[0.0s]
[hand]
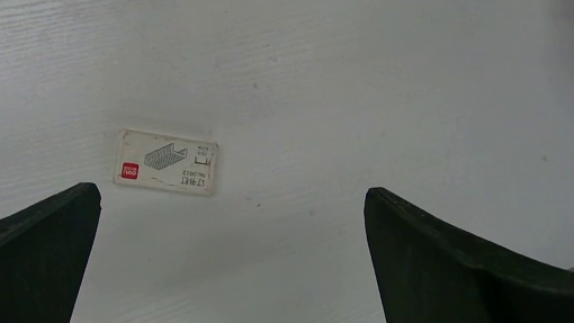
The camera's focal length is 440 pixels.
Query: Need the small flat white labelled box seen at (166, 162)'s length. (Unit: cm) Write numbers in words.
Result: five centimetres
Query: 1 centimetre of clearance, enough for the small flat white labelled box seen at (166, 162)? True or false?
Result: false
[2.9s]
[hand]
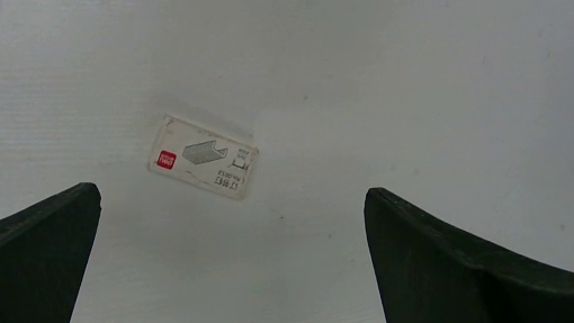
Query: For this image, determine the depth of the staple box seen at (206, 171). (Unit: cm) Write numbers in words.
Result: twenty-three centimetres
